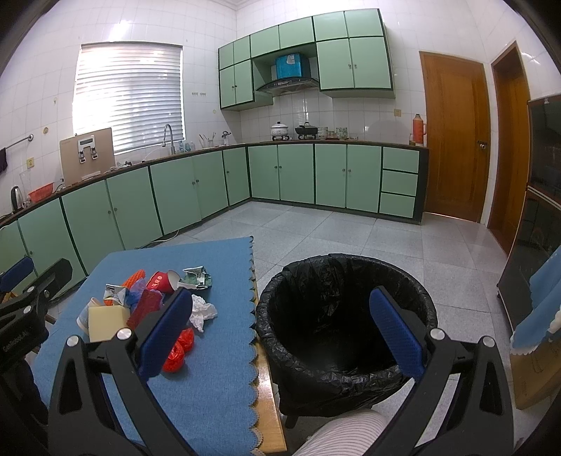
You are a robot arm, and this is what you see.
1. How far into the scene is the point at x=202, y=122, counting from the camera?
2.41 metres
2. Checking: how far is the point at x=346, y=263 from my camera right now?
0.48 metres
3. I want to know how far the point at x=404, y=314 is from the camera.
0.08 metres
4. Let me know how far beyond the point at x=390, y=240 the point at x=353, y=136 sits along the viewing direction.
0.65 metres
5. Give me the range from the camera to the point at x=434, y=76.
1.44 metres
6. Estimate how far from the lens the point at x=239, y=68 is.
2.17 metres
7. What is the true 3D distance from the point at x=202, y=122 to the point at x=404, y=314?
2.94 metres
